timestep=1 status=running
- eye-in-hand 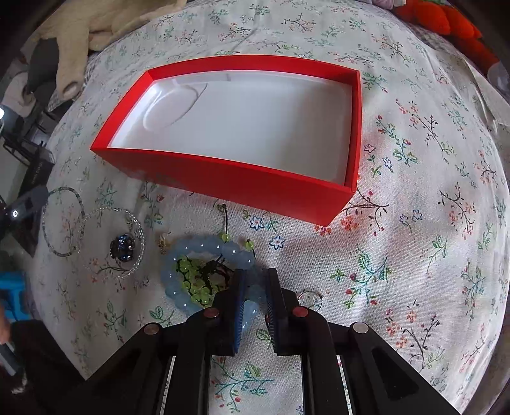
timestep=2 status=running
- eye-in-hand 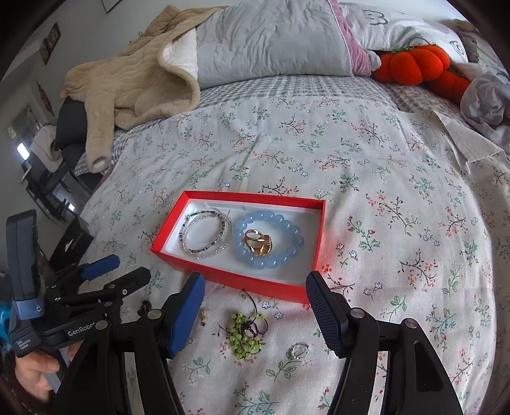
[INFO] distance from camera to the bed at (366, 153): 29 centimeters.
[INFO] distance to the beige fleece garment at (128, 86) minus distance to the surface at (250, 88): 13 centimeters.
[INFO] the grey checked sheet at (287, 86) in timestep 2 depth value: 47 centimeters.
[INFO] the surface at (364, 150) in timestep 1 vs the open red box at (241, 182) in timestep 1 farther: The surface at (364, 150) in timestep 1.
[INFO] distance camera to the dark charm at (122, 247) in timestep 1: 14 centimeters.
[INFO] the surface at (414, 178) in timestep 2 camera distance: 22 centimeters.
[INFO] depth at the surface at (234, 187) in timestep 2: 30 centimeters.
